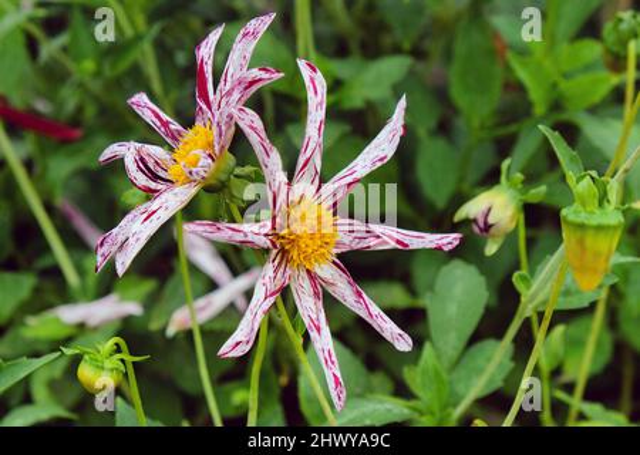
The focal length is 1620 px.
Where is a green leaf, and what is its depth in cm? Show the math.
Position in the image: (475, 70)
Opposite edges: (472, 14), (477, 125)
Size in pixels = √((477 − 472)² + (125 − 14)²) = 111 px
Actual size ≈ 4.9 cm
Distance from the camera = focal length × actual size ÷ size in pixels = 1620 × 4.9 ÷ 111 = 71.5 cm
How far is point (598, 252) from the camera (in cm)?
46.6
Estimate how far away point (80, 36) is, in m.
0.72
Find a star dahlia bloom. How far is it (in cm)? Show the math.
Position in the image: (316, 233)
Opposite edges: (316, 68), (336, 407)
Size in pixels = √((336 − 316)² + (407 − 68)²) = 340 px
Actual size ≈ 10.1 cm
Distance from the camera = focal length × actual size ÷ size in pixels = 1620 × 10.1 ÷ 340 = 48.1 cm
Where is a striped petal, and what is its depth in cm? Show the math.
Position in the image: (319, 330)
Opposite edges: (299, 269), (342, 407)
Size in pixels = √((342 − 299)² + (407 − 269)²) = 145 px
Actual size ≈ 4.3 cm
Distance from the camera = focal length × actual size ÷ size in pixels = 1620 × 4.3 ÷ 145 = 48.0 cm
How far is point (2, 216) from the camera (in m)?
0.75
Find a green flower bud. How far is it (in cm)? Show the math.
Position in the image: (592, 228)
Opposite edges: (588, 290), (595, 172)
Size in pixels = √((595 − 588)² + (290 − 172)²) = 118 px
Actual size ≈ 3.4 cm
Distance from the camera = focal length × actual size ÷ size in pixels = 1620 × 3.4 ÷ 118 = 46.7 cm
